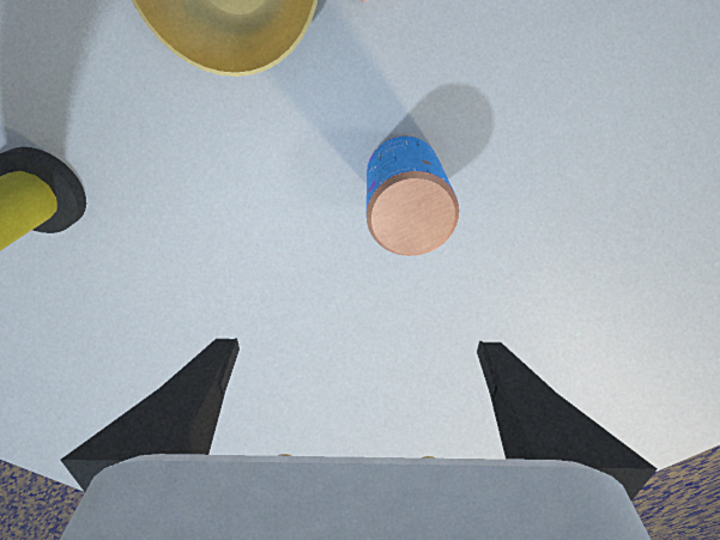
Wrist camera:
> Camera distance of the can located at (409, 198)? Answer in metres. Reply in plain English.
Seen from the camera, the can located at (409, 198) lies at a depth of 0.311 metres.
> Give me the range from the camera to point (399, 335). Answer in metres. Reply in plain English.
From where the picture was taken, point (399, 335) is about 0.533 metres away.
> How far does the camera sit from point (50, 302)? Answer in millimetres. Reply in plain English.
The camera sees point (50, 302) at a depth of 512 millimetres.
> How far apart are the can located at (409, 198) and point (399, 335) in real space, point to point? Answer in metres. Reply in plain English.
The straight-line distance between the can located at (409, 198) and point (399, 335) is 0.264 metres.
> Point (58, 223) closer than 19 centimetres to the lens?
No
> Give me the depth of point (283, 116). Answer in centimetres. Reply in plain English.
In this image, the depth of point (283, 116) is roughly 38.5 centimetres.
